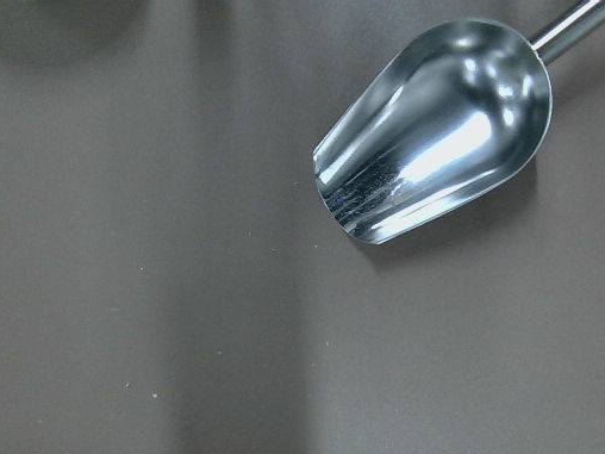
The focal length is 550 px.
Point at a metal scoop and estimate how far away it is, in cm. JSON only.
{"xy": [454, 116], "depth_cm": 33.1}
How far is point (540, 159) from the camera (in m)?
0.354
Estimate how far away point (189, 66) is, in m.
0.365
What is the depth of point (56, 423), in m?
0.369
